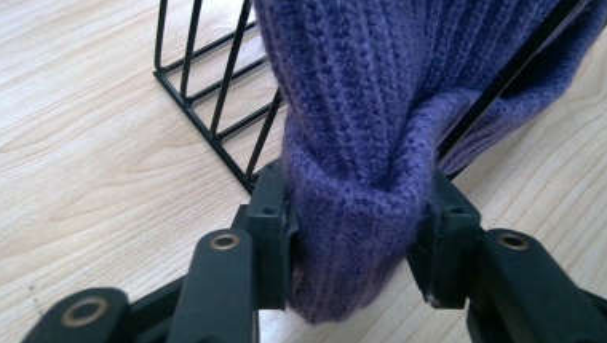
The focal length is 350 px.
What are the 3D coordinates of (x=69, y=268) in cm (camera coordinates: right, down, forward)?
(-10.6, 4.4, 15.9)

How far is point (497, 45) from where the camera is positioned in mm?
80

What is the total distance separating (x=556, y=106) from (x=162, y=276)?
23.7cm

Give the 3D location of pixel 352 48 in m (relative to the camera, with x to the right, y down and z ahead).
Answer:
(0.009, -0.022, 0.062)

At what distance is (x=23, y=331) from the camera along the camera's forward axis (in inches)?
5.80

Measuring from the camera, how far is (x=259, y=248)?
0.236 feet

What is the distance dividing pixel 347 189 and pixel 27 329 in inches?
6.30

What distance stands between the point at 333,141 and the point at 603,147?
202 millimetres

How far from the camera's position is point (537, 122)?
0.20 meters

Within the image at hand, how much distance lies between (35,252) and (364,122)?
0.17 m

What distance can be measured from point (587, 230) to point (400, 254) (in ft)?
0.49

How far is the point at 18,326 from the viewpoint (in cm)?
14.8

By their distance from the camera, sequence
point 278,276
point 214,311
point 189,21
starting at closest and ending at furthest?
point 214,311, point 278,276, point 189,21

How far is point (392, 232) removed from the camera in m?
0.07

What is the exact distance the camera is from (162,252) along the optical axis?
163 mm

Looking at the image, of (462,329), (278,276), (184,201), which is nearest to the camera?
(278,276)

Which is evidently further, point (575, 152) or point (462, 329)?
point (575, 152)

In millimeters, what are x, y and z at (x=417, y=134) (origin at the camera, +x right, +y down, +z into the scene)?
(24, -8, 72)

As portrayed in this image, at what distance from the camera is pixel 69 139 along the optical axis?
191 millimetres

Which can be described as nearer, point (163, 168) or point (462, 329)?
point (462, 329)

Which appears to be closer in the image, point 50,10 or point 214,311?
point 214,311

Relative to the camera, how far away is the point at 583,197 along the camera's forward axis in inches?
6.89

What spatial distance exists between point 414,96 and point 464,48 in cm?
1.7
